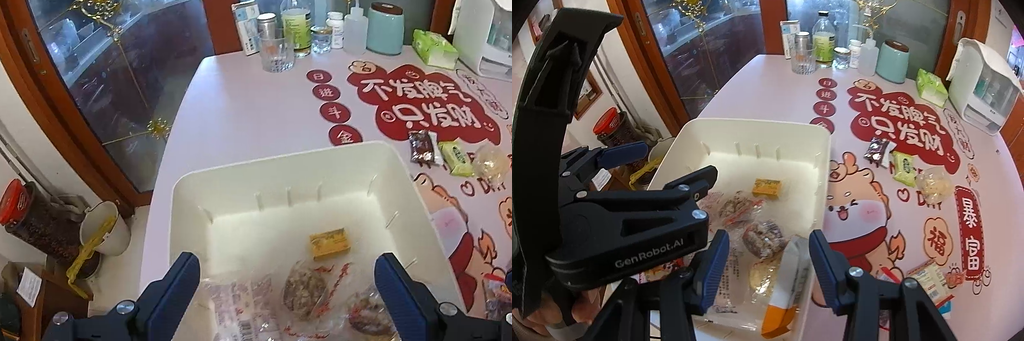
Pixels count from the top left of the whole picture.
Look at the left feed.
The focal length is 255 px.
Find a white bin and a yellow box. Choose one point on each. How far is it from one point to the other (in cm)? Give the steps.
White bin: at (390, 197), depth ≈ 27.7 cm
Yellow box: at (329, 246), depth ≈ 27.1 cm
Gap in the image plane ≈ 9.1 cm
Depth gap = 27.7 - 27.1 = 0.6 cm
Total distance = sqrt(gap in the image plane^2 + depth gap^2) = sqrt(9.1^2 + 0.6^2) = 9.1 cm
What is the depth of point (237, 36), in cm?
59.1
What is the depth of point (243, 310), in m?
0.217
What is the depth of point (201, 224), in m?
0.297
